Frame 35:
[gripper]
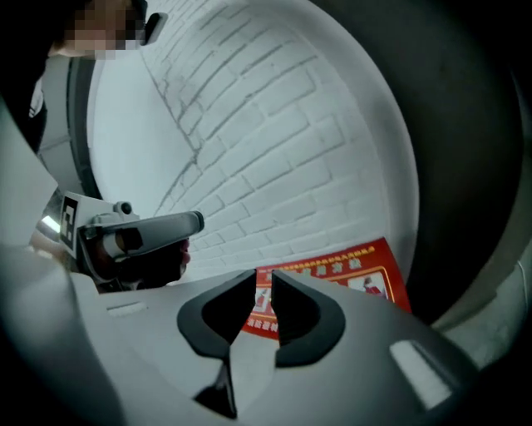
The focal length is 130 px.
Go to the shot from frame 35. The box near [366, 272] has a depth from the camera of 181 mm.
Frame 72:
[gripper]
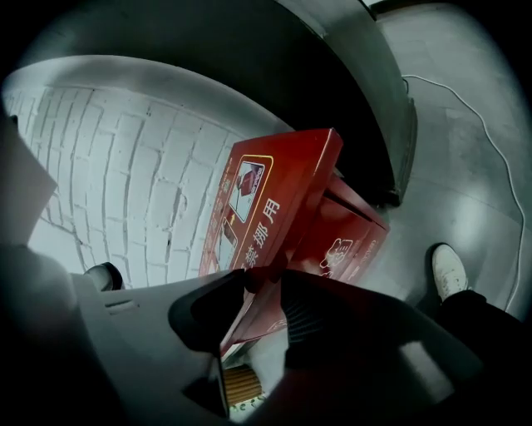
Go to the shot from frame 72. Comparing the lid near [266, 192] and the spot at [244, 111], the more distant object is the spot at [244, 111].
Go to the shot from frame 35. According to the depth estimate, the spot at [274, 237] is 394 mm from the camera.
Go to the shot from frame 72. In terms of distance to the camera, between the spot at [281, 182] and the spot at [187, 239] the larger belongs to the spot at [187, 239].
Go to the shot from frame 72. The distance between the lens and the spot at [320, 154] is 67 mm.
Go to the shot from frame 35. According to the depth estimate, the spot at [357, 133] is 191 mm from the camera.
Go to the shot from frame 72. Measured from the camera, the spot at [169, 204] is 255 mm away.
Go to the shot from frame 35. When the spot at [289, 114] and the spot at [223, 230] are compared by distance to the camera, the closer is the spot at [289, 114].
